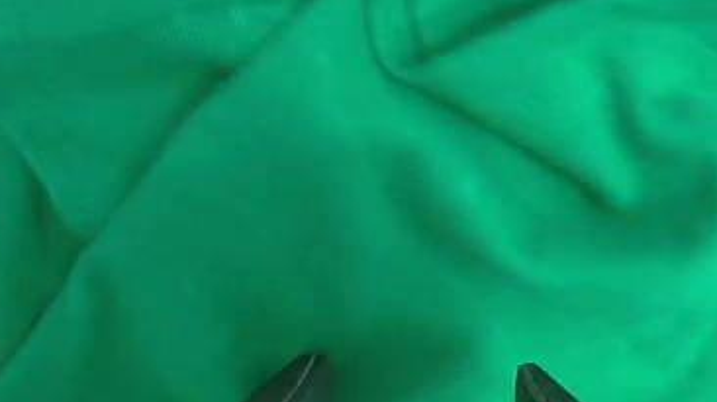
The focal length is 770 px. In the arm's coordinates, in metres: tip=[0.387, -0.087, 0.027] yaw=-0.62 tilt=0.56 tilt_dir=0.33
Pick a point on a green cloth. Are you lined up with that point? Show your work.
Green cloth: at (667, 104)
Where the gripper would land: (398, 349)
Offset right in the picture ≈ 0.055 m
Offset up in the picture ≈ 0.047 m
Picture right, in the arm's axes = (cos(yaw), sin(yaw)) = (cos(-0.62), sin(-0.62)) = (0.814, -0.581)
Picture up, in the arm's axes = (-sin(yaw), cos(yaw)) = (0.581, 0.814)
Move = offset right · picture right + offset up · picture up = 0.055 · (0.814, -0.581) + 0.047 · (0.581, 0.814) = (0.072, 0.006) m
Target = tip + move = (0.387, -0.087) + (0.072, 0.006) = (0.459, -0.081) m
Distance to move = √(0.072² + 0.006²) = 0.072 m
Lined up (within 0.02 m)? 0.072 ≥ 0.02, so no
